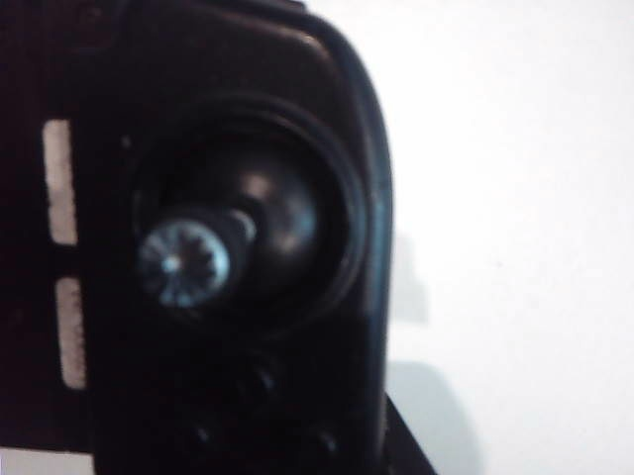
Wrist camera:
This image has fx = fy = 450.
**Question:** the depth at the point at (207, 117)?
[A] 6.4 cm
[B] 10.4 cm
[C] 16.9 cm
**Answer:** A

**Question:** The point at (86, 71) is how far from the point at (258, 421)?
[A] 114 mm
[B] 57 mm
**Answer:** B

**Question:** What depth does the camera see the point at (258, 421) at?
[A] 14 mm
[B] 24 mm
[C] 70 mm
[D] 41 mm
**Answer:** C

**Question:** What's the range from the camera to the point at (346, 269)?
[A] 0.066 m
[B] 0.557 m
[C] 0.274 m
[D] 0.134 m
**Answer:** A

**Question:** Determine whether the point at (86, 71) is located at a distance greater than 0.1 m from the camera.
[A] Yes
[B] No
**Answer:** B

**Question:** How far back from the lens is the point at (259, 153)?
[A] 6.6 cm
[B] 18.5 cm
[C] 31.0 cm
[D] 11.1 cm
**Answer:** A

